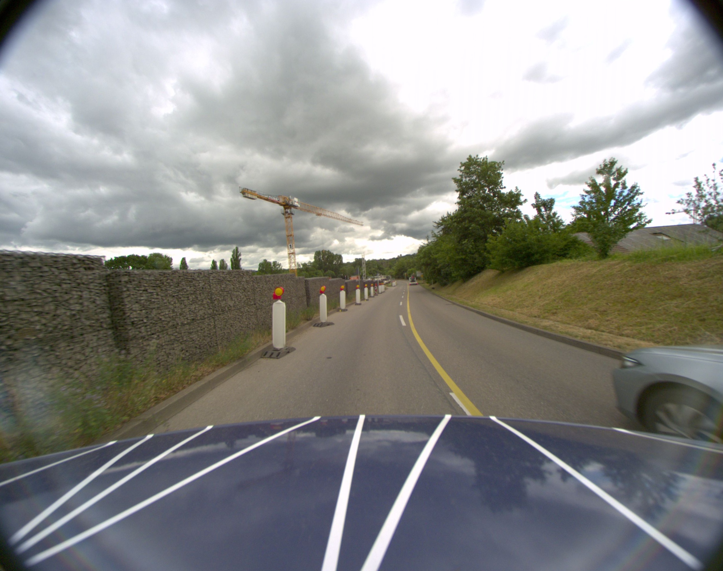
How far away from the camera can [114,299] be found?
3584mm

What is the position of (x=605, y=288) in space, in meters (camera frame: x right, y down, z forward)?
(8.75, 0.02, 9.15)

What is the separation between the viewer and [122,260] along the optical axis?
7886cm

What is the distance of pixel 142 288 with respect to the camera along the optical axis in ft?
13.1

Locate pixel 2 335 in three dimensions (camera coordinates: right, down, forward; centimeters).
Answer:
(-366, 48, 258)

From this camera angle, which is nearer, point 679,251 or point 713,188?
point 713,188

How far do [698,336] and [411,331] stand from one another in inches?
253

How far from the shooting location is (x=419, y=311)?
14.6 m

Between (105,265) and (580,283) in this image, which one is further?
(105,265)

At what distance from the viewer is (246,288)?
7.20m

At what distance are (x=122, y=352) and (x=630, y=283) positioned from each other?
13.5 meters

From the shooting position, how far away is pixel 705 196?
6.92m

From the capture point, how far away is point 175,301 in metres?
4.67

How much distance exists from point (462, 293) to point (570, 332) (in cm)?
1755

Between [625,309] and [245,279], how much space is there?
36.5 feet

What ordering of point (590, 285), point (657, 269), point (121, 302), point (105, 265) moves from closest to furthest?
point (121, 302) < point (657, 269) < point (590, 285) < point (105, 265)

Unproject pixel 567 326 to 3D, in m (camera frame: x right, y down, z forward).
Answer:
(6.54, 1.23, 8.13)

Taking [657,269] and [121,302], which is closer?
[121,302]

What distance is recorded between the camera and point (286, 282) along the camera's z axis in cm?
1048

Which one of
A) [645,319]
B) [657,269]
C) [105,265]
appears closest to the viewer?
[645,319]

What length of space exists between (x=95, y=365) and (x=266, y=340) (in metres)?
4.00

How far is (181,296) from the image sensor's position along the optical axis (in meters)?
4.82

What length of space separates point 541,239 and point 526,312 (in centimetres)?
871
